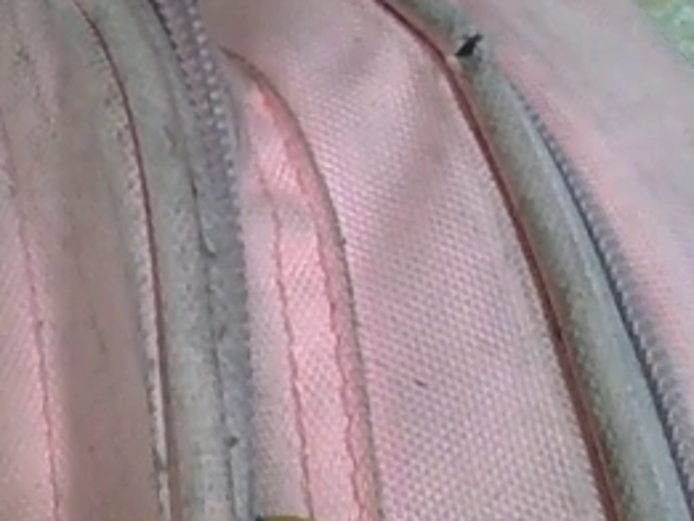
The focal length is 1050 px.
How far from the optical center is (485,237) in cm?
12.2

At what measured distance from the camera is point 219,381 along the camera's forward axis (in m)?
0.094

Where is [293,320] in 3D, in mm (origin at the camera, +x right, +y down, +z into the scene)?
(-6, 6, 114)

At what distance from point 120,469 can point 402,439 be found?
3.0cm

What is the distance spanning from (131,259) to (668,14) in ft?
0.661

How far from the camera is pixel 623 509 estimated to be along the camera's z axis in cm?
11.5

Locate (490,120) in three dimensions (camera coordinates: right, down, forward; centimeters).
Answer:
(1.7, -1.7, 12.7)

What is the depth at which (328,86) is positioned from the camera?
12.4 centimetres

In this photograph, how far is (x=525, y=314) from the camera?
0.394ft

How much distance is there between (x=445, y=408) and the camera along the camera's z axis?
11.5 cm

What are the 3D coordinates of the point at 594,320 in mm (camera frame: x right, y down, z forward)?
(27, 6, 120)

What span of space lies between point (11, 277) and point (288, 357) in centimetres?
3.4

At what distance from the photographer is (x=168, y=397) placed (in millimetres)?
93

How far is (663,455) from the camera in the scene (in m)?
0.119

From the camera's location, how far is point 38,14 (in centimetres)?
11.9

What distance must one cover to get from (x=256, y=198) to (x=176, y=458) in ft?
0.117
